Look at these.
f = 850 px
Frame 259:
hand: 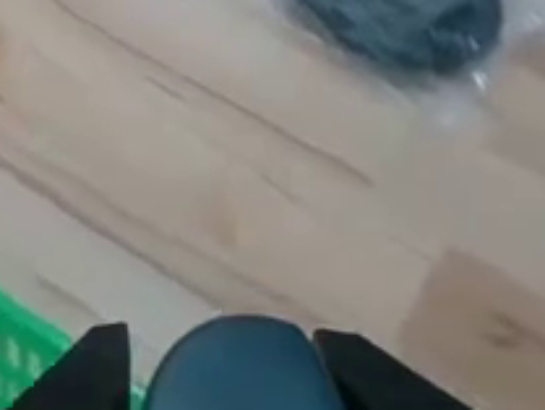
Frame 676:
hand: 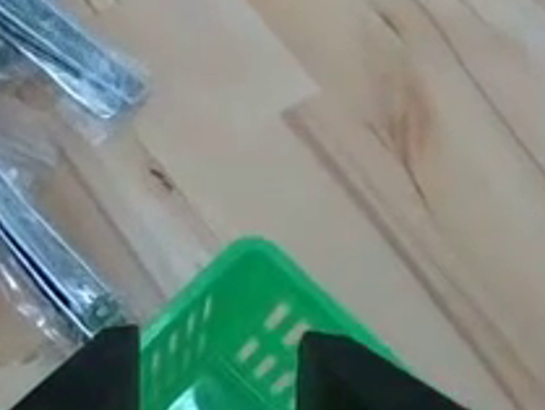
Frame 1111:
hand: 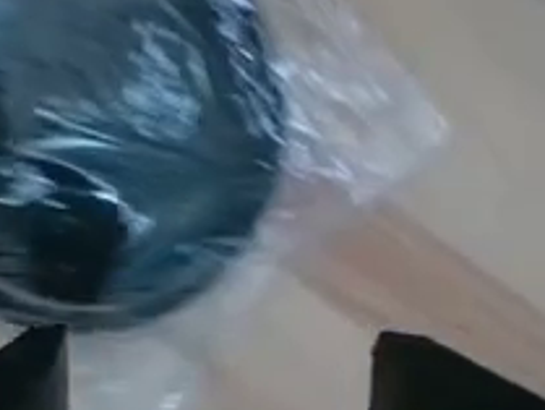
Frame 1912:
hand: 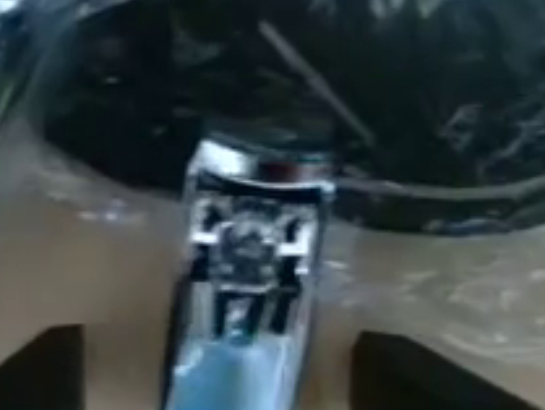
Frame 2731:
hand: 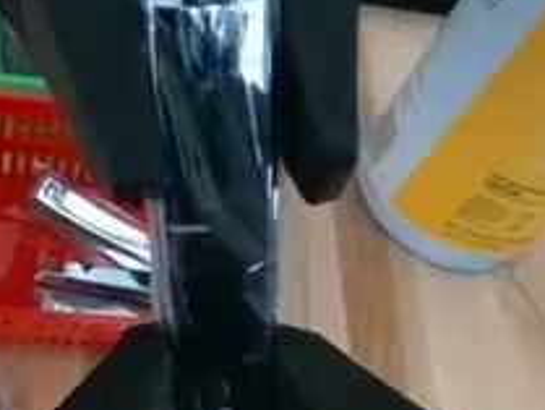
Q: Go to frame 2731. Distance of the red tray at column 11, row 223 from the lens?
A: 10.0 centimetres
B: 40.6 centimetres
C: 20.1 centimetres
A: B: 40.6 centimetres
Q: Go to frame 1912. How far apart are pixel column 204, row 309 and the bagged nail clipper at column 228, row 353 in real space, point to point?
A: 0.5 centimetres
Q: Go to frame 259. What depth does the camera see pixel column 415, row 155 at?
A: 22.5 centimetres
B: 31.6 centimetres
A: B: 31.6 centimetres
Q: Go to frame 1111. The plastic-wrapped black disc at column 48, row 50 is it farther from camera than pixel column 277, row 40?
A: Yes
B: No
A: B: No
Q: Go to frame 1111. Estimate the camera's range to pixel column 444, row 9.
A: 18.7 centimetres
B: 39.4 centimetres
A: A: 18.7 centimetres
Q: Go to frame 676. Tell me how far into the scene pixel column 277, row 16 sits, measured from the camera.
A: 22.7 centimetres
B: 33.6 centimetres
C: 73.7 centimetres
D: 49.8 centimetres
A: B: 33.6 centimetres
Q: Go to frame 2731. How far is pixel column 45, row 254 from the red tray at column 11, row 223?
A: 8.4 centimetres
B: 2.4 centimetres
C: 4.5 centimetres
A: B: 2.4 centimetres
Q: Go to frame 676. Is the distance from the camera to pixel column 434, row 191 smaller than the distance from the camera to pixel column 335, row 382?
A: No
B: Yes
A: A: No
